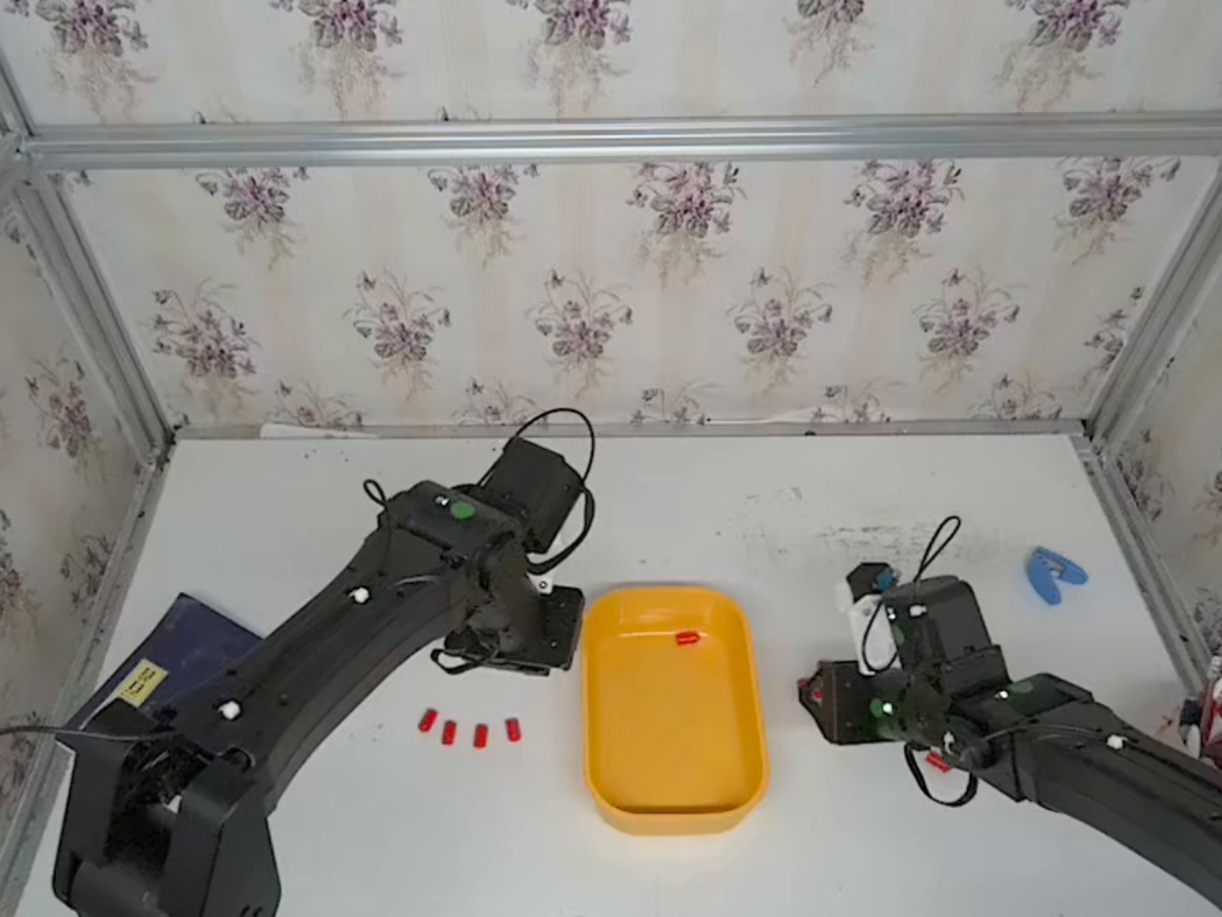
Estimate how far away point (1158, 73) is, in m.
0.951
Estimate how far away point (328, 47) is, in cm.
92.0
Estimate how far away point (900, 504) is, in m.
1.175
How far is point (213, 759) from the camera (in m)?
0.465
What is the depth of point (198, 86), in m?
0.937
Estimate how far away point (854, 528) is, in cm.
113.6
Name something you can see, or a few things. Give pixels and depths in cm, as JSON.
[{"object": "blue plastic clip", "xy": [1042, 564], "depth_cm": 108.4}]
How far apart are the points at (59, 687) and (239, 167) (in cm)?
57.1
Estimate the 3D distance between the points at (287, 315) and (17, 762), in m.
0.541
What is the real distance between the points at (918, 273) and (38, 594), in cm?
100.2
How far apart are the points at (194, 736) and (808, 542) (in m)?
0.788
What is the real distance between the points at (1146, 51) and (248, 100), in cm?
84.7
